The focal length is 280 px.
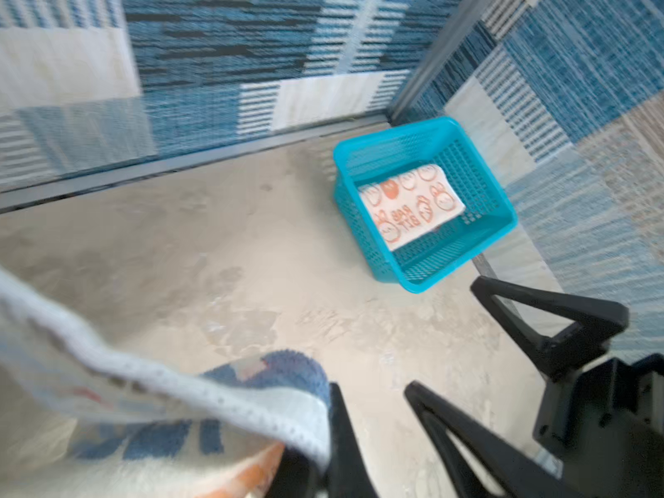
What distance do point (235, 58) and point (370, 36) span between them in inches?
9.75

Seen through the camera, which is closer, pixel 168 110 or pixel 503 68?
pixel 168 110

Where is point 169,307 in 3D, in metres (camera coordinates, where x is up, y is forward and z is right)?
(-0.075, 0.384, -0.226)

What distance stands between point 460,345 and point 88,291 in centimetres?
60.8

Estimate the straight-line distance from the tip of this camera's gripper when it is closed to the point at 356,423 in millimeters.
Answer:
388

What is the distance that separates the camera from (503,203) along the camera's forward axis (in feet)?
1.910

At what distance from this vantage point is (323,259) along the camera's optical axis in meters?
0.499

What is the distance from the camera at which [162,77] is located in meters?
0.360

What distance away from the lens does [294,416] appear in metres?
0.074

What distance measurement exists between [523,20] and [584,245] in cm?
38.1

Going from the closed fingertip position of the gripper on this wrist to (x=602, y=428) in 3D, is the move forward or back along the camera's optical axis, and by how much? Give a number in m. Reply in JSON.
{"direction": "forward", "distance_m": 0.049}

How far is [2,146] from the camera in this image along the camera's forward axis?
0.323m

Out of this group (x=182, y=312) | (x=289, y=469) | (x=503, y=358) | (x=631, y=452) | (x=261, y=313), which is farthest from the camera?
(x=503, y=358)

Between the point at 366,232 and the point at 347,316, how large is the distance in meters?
0.137

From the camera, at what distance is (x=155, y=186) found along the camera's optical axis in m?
0.431

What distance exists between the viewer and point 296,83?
1.607 ft

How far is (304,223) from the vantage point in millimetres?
510

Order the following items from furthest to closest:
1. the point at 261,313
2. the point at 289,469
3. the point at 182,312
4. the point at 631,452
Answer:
the point at 261,313 → the point at 182,312 → the point at 631,452 → the point at 289,469

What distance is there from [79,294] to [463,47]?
2.530 feet

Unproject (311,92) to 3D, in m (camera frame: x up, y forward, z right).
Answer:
(0.283, 0.532, -0.040)

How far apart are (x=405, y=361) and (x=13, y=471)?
501 millimetres

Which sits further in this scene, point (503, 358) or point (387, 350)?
point (503, 358)

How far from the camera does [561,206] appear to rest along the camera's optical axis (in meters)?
0.520

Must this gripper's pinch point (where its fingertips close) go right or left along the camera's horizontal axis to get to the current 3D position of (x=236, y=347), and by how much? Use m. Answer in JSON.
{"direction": "left", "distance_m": 0.134}

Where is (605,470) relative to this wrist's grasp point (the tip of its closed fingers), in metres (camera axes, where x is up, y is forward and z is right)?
(-0.042, 0.032, 0.123)

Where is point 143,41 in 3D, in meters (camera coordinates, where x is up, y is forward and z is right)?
(0.228, 0.314, -0.221)

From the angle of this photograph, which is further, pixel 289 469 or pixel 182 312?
pixel 182 312
